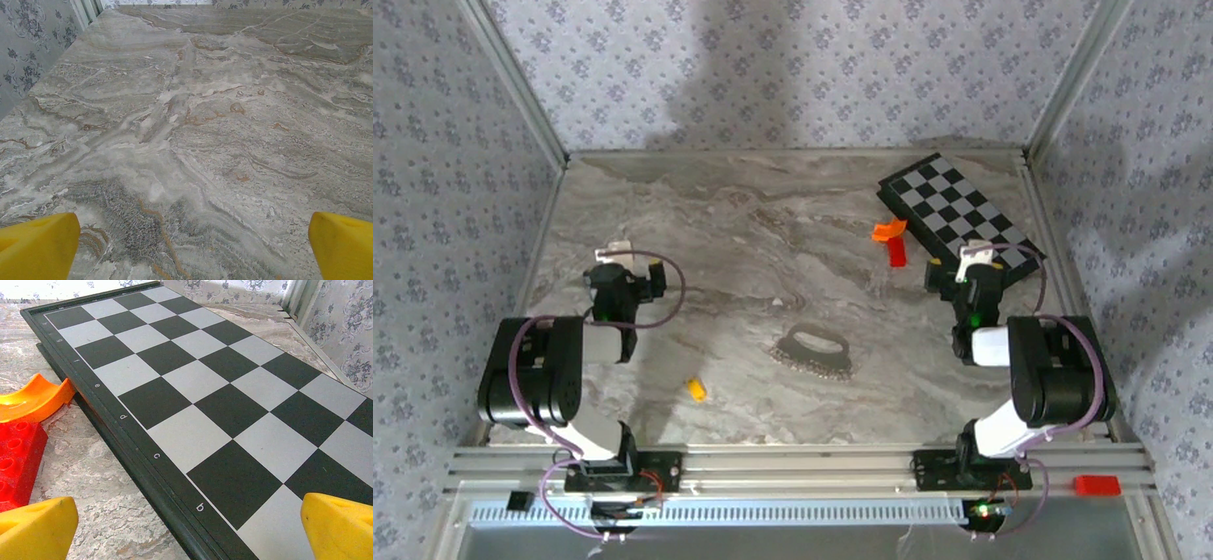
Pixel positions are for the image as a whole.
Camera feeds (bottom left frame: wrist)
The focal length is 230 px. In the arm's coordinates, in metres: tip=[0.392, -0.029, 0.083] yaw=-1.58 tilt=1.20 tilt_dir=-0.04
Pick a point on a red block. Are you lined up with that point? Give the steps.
Red block: at (17, 455)
Spot straight below the gripper: (186, 529)
Offset right in the picture ≈ -0.114 m
Offset up in the picture ≈ 0.052 m
Picture right, in the arm's axes = (cos(yaw), sin(yaw)) = (cos(-1.58), sin(-1.58)) = (-0.009, -1.000)
Picture up, in the arm's axes = (-sin(yaw), cos(yaw)) = (1.000, -0.009)
Move = offset right * picture right + offset up * picture up = -0.114 * (-0.009, -1.000) + 0.052 * (1.000, -0.009) = (0.053, 0.114) m
Goal = tip + move = (0.392, -0.029) + (0.053, 0.114) = (0.445, 0.085) m
Distance to move = sqrt(0.053^2 + 0.114^2) = 0.126 m
Lined up (within 0.02 m)? 0.126 >= 0.02, so no
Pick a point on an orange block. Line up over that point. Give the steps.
Orange block: at (35, 399)
Spot straight below the gripper: (186, 529)
Offset right in the picture ≈ -0.134 m
Offset up in the picture ≈ 0.116 m
Picture right, in the arm's axes = (cos(yaw), sin(yaw)) = (cos(-1.58), sin(-1.58)) = (-0.009, -1.000)
Picture up, in the arm's axes = (-sin(yaw), cos(yaw)) = (1.000, -0.009)
Move = offset right * picture right + offset up * picture up = -0.134 * (-0.009, -1.000) + 0.116 * (1.000, -0.009) = (0.117, 0.133) m
Goal = tip + move = (0.392, -0.029) + (0.117, 0.133) = (0.509, 0.104) m
Distance to move = sqrt(0.117^2 + 0.133^2) = 0.177 m
Lined up before the move (within 0.02 m)? 0.177 >= 0.02, so no
